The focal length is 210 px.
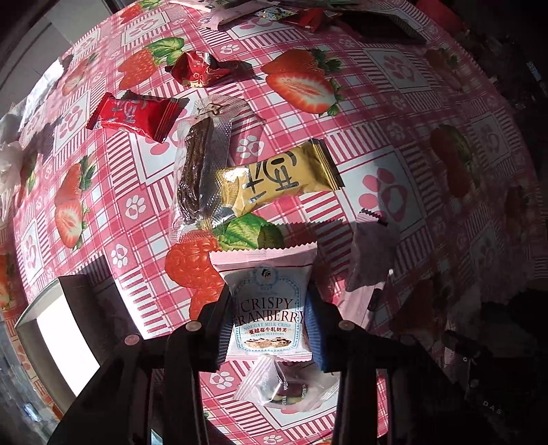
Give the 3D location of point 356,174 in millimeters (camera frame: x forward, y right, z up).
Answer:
(161, 72, 49)

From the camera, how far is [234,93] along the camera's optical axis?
163 mm

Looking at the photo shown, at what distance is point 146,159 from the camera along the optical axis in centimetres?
16.5

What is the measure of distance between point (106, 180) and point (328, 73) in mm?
253

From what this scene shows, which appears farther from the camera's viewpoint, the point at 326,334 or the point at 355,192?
the point at 355,192

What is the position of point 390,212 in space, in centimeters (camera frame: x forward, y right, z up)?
(16.0, 10.3, 1.8)

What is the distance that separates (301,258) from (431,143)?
0.193 m

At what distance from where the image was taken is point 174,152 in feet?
0.538

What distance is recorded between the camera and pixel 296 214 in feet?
0.537

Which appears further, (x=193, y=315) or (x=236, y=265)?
(x=193, y=315)

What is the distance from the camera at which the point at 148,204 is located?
0.539 ft

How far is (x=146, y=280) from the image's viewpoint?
0.540 feet

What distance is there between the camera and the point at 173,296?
163 mm

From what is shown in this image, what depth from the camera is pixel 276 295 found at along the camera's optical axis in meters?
0.099

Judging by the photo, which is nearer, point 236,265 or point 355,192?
point 236,265

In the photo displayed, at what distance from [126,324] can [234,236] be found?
15.2 cm

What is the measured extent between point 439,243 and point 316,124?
0.539ft

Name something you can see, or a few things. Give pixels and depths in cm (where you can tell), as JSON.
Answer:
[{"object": "purple bar", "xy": [371, 253], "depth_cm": 16.1}, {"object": "gold packet", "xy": [277, 181]}, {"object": "white box", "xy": [58, 342]}, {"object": "red packet", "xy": [136, 116]}, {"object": "tablecloth", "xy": [393, 113], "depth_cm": 15.8}, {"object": "crumpled red wrapper", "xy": [197, 68]}]
